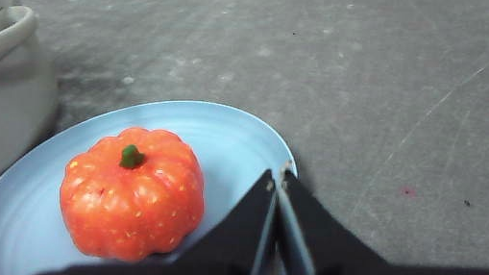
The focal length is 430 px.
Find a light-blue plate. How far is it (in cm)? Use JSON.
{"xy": [21, 203], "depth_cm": 29.2}
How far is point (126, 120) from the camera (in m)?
0.35
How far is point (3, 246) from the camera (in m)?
0.27
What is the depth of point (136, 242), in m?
0.23
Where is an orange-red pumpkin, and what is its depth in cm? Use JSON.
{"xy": [132, 193], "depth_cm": 23.0}
